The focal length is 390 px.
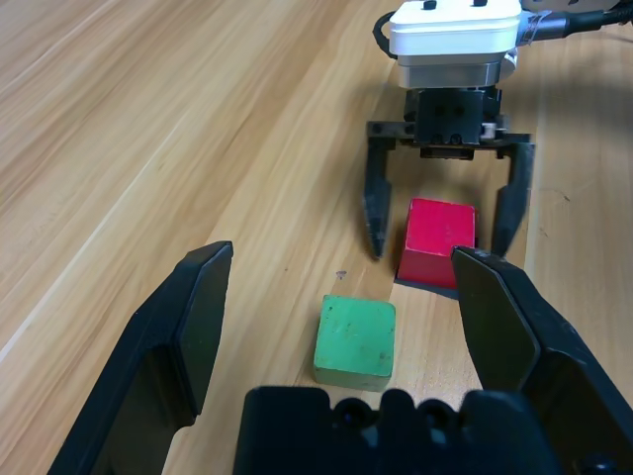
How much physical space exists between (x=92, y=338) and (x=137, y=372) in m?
0.22

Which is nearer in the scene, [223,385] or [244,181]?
[223,385]

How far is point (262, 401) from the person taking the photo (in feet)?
0.20

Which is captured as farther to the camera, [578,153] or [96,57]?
[96,57]

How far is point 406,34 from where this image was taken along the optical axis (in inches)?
7.21

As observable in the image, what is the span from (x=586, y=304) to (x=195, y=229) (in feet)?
0.88

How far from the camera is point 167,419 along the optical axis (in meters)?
0.08

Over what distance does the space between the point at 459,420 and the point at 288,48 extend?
16.97 inches

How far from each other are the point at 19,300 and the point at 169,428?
258mm

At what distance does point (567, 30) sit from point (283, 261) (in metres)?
0.22

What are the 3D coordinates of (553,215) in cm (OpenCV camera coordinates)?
(16.9, -1.8, 27.8)

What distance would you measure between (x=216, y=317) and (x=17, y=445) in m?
0.20

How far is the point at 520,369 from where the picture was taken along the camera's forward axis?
0.269ft

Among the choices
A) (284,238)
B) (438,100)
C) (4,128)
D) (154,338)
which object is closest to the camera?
(154,338)

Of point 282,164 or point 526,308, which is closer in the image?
point 526,308

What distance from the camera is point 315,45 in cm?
42.0

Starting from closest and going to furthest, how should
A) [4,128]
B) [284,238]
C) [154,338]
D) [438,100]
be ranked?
[154,338]
[438,100]
[284,238]
[4,128]

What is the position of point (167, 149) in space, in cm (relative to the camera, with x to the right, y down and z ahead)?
(-13.2, -8.0, 34.5)

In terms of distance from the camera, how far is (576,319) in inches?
9.24

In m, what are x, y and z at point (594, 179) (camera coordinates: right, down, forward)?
(0.209, -0.046, 0.292)

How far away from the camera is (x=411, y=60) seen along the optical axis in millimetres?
193

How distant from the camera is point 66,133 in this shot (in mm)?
369

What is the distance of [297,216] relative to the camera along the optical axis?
29.5 cm
